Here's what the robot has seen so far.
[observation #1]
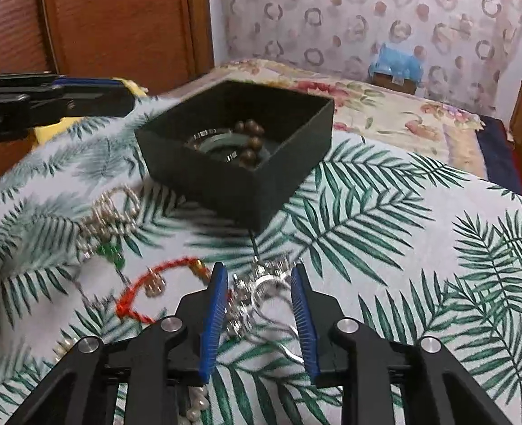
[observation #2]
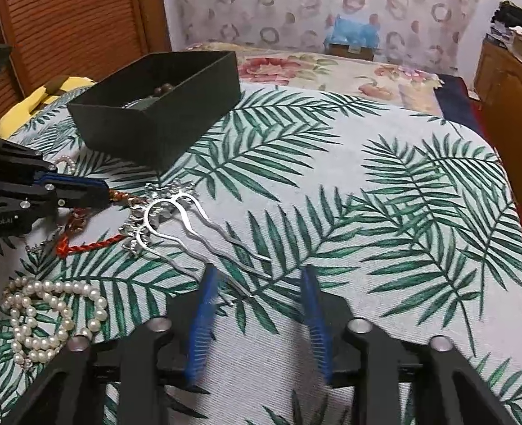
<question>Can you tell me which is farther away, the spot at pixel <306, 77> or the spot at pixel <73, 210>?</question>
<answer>spot at pixel <306, 77></answer>
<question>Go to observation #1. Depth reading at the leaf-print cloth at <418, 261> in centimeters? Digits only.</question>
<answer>17.2</answer>
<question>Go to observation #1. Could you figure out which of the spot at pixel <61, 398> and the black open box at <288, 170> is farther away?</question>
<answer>black open box at <288, 170></answer>
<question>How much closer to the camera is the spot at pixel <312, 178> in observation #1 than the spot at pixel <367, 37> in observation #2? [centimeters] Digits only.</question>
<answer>128.5</answer>
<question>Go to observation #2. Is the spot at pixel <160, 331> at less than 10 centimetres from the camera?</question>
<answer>yes</answer>
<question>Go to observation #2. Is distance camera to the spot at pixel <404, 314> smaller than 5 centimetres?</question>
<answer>no</answer>
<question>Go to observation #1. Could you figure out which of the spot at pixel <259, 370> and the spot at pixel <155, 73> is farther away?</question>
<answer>spot at pixel <155, 73></answer>
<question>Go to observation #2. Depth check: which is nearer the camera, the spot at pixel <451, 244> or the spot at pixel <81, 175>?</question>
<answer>spot at pixel <451, 244></answer>
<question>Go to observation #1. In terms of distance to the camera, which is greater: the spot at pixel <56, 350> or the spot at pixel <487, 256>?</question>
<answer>spot at pixel <487, 256></answer>
